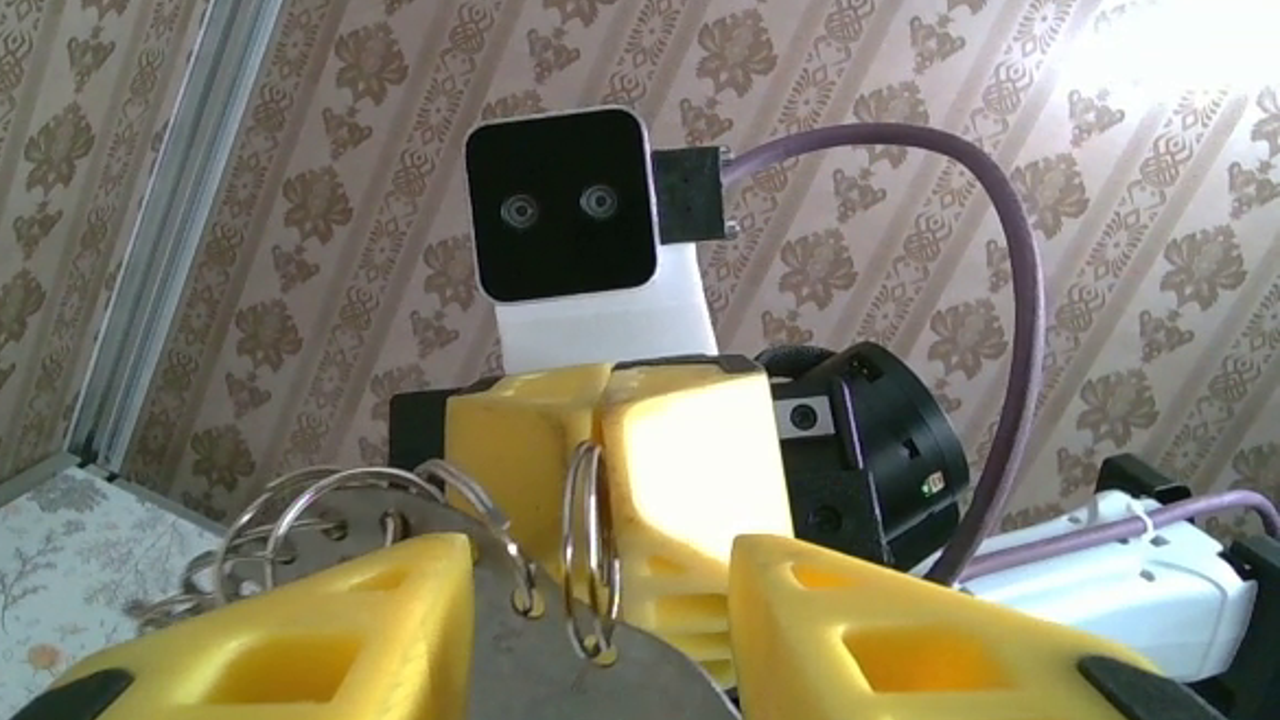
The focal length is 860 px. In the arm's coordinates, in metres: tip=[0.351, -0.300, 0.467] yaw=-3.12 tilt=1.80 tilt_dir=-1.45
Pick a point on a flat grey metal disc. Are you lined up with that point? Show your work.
Flat grey metal disc: pixel (604, 705)
Where the gripper would land if lowered straight down: (603, 571)
Gap right in the picture ≈ 0.013 m
Gap up in the picture ≈ 0.022 m (as if seen from straight overhead; perspective puts the point's pixel below the landing spot)
Picture right, in the arm's axes = (cos(yaw), sin(yaw)) = (cos(-3.12), sin(-3.12)) = (-1.000, -0.022)
Picture up, in the arm's axes = (-sin(yaw), cos(yaw)) = (0.022, -1.000)
Move = gap right × picture right + gap up × picture up = 0.013 × (-1.000, -0.022) + 0.022 × (0.022, -1.000) = (-0.013, -0.022) m
Target = tip + move = (0.351, -0.300) + (-0.013, -0.022) = (0.338, -0.322) m
Length of the move = √((-0.013)² + (-0.022)²) = 0.026 m
Lined up (within 0.02 m)? 0.026 ≥ 0.02, so no
